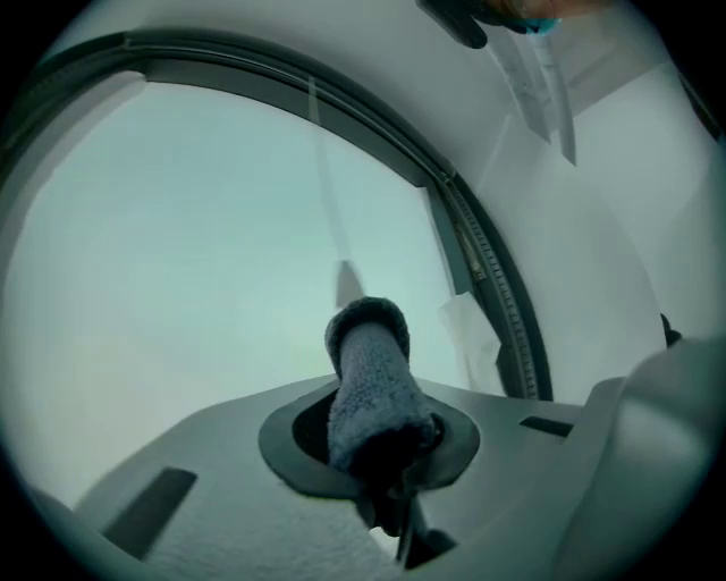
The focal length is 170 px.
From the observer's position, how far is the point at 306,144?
25.5cm

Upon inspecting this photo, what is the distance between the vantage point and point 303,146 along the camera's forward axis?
0.25 m

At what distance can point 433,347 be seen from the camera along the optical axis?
27.1 cm

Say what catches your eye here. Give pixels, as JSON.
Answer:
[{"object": "cloth", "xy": [370, 386]}]

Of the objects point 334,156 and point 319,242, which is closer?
point 319,242

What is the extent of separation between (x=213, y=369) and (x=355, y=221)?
261 mm

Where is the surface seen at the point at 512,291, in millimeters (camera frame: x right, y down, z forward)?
(291, 4, 274)

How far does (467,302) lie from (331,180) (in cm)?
33.9

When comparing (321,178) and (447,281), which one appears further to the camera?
(447,281)

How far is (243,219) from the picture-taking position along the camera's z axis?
0.530ft

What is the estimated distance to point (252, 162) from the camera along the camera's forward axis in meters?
0.18

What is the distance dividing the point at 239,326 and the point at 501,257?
452 millimetres

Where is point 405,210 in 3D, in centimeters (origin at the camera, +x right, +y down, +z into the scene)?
(9.8, -18.3, 37.1)

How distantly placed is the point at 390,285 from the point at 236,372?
0.732ft

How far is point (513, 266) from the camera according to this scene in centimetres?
29.3

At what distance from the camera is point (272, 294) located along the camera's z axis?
0.16 m

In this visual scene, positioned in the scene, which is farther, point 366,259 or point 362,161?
point 362,161

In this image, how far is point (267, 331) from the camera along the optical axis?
14.8 centimetres
